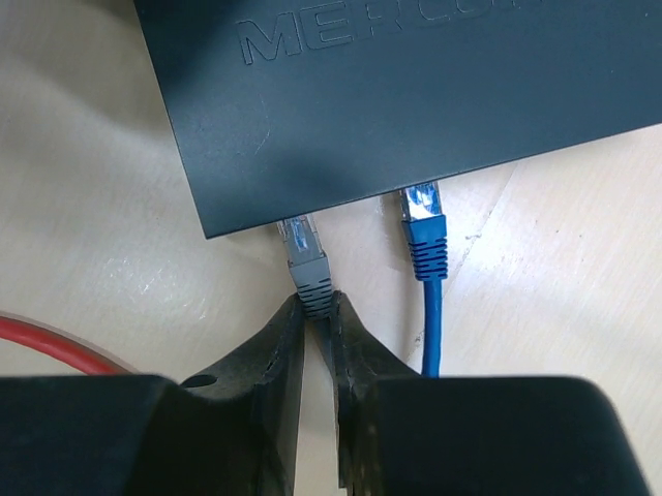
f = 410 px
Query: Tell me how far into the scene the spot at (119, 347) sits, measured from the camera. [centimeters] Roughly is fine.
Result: 15
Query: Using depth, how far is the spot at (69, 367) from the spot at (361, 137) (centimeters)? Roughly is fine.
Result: 13
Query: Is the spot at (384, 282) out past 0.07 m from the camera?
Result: Yes
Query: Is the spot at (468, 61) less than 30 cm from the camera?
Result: Yes
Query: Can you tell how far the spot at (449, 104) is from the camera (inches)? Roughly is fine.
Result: 5
